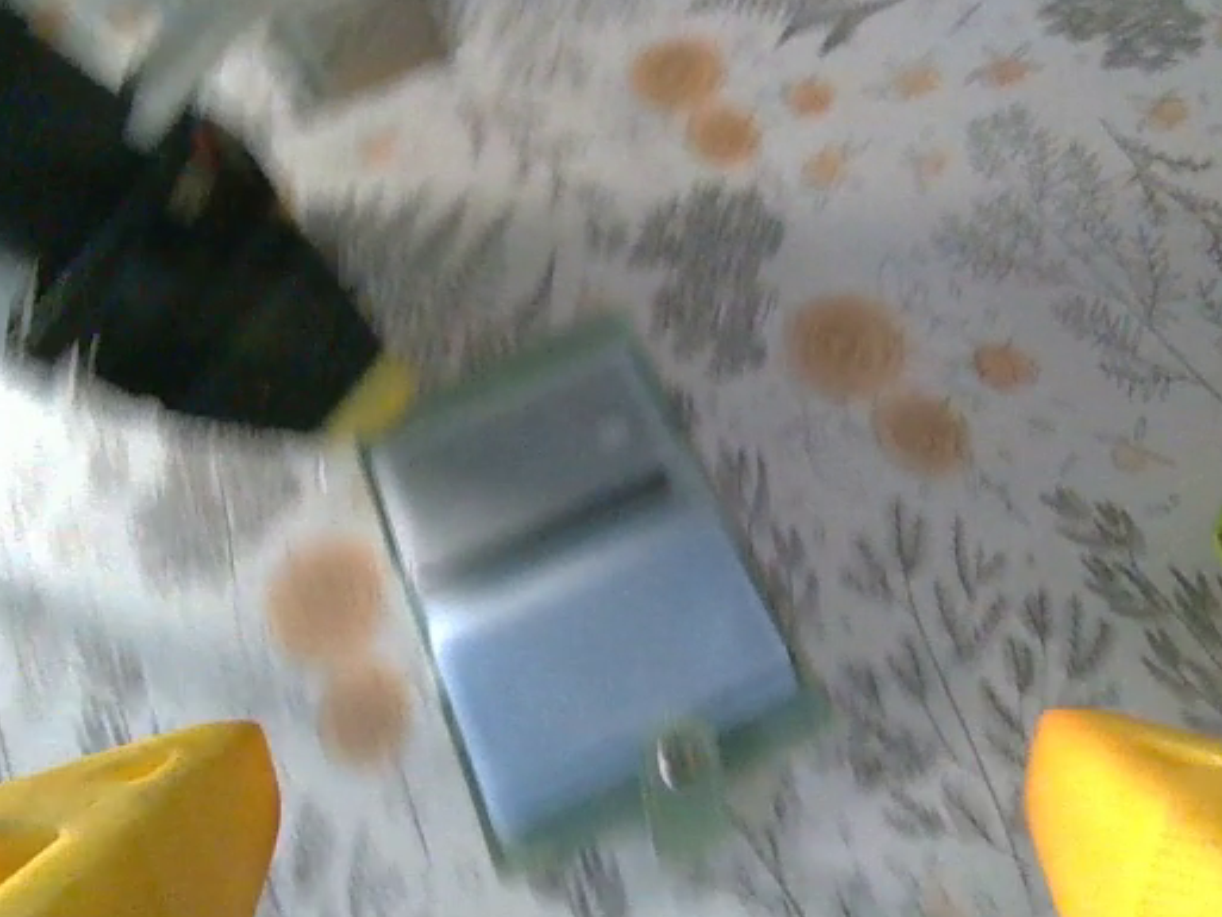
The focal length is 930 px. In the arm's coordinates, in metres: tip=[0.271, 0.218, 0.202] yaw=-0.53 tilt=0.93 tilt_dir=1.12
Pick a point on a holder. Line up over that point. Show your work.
Holder: at (587, 601)
Where the gripper would land: (724, 850)
Offset right in the image: about -0.037 m
Offset up in the image: about 0.070 m
Image right, in the arm's axes = (cos(yaw), sin(yaw)) = (cos(-0.53), sin(-0.53)) = (0.863, -0.506)
Image up, in the arm's axes = (-sin(yaw), cos(yaw)) = (0.506, 0.863)
Move = offset right * image right + offset up * image up = -0.037 * (0.863, -0.506) + 0.070 * (0.506, 0.863) = (0.003, 0.079) m
New position = tip + move = (0.271, 0.218) + (0.003, 0.079) = (0.274, 0.297) m
Distance to move = sqrt(0.003^2 + 0.079^2) = 0.079 m
Lined up already (within 0.02 m)? 0.079 >= 0.02, so no
